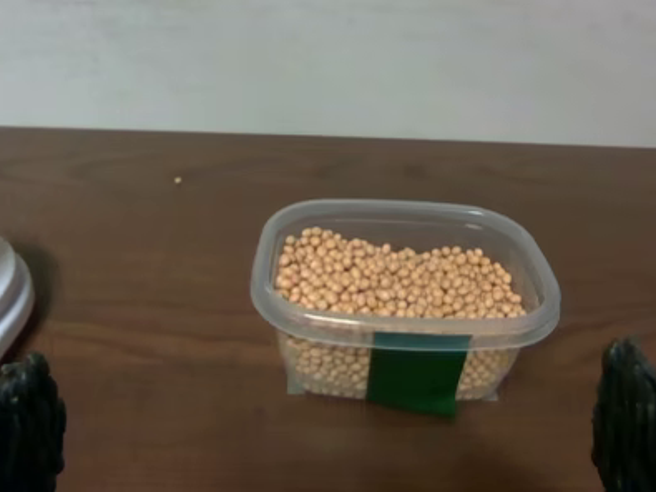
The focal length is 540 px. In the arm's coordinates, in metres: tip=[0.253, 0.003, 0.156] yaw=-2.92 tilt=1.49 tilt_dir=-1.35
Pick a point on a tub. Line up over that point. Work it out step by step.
Tub: pixel (520, 318)
Spot straight below the gripper: below the image
Gap right in the image: about 0.097 m
Gap up in the image: about 0.137 m
Image right, in the arm's axes = (cos(yaw), sin(yaw)) = (cos(-2.92), sin(-2.92)) = (-0.976, -0.220)
Image up, in the arm's axes = (-sin(yaw), cos(yaw)) = (0.220, -0.976)
Move = gap right * image right + gap up * image up = 0.097 * (-0.976, -0.220) + 0.137 * (0.220, -0.976) = (-0.065, -0.155) m
Target = tip + move = (0.253, 0.003) + (-0.065, -0.155) = (0.188, -0.152) m
Length of the move = sqrt((-0.065)^2 + (-0.155)^2) = 0.168 m
Lined up before the move (within 0.02 m)? 0.168 >= 0.02, so no
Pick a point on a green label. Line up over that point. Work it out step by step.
Green label: pixel (419, 374)
Spot straight below the gripper: below the image
Gap right in the image: about 0.052 m
Gap up in the image: about 0.134 m
Image right, in the arm's axes = (cos(yaw), sin(yaw)) = (cos(-2.92), sin(-2.92)) = (-0.976, -0.220)
Image up, in the arm's axes = (-sin(yaw), cos(yaw)) = (0.220, -0.976)
Move = gap right * image right + gap up * image up = 0.052 * (-0.976, -0.220) + 0.134 * (0.220, -0.976) = (-0.021, -0.142) m
Target = tip + move = (0.253, 0.003) + (-0.021, -0.142) = (0.232, -0.139) m
Length of the move = sqrt((-0.021)^2 + (-0.142)^2) = 0.144 m
Lined up before the move (within 0.02 m)? 0.144 >= 0.02, so no
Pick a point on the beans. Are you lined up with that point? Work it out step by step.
Beans: pixel (397, 275)
Spot straight below the gripper: below the image
Gap right in the image: about 0.046 m
Gap up in the image: about 0.191 m
Image right, in the arm's axes = (cos(yaw), sin(yaw)) = (cos(-2.92), sin(-2.92)) = (-0.976, -0.220)
Image up, in the arm's axes = (-sin(yaw), cos(yaw)) = (0.220, -0.976)
Move = gap right * image right + gap up * image up = 0.046 * (-0.976, -0.220) + 0.191 * (0.220, -0.976) = (-0.003, -0.197) m
Target = tip + move = (0.253, 0.003) + (-0.003, -0.197) = (0.250, -0.194) m
Length of the move = sqrt((-0.003)^2 + (-0.197)^2) = 0.197 m
Lined up (within 0.02 m)? 0.197 >= 0.02, so no
